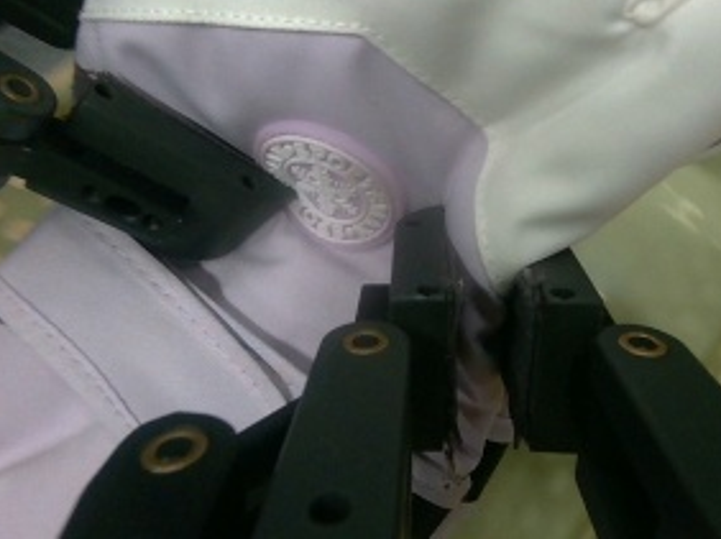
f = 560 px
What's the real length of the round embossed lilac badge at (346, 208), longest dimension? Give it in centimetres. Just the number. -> 2.5
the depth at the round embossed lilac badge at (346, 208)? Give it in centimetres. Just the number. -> 9.1
